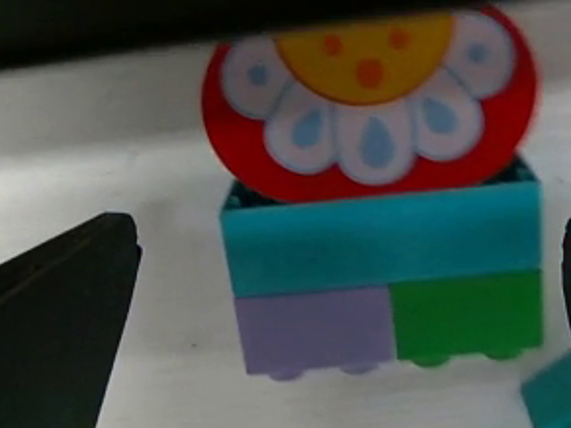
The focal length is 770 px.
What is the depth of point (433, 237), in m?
0.153
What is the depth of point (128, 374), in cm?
19.9
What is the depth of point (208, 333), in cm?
19.5
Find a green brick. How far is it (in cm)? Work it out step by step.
Location: (489, 315)
Edges: (395, 326), (539, 312)
Apparent size = √((539 − 395)² + (326 − 312)²) = 145 px
Physical size ≈ 3.0 cm
Depth = focal length × physical size / apparent size = 770 × 3.0 / 145 = 15.9 cm
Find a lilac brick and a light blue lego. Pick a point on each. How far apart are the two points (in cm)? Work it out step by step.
Lilac brick: pixel (294, 335), depth ≈ 15.9 cm
Light blue lego: pixel (472, 229), depth ≈ 15.3 cm
Gap across the image ≈ 4.3 cm
Depth gap = 15.9 − 15.3 = 0.6 cm
Straight-line distance = √(gap across the image² + depth gap²) = √(4.3² + 0.6²) = 4.3 cm
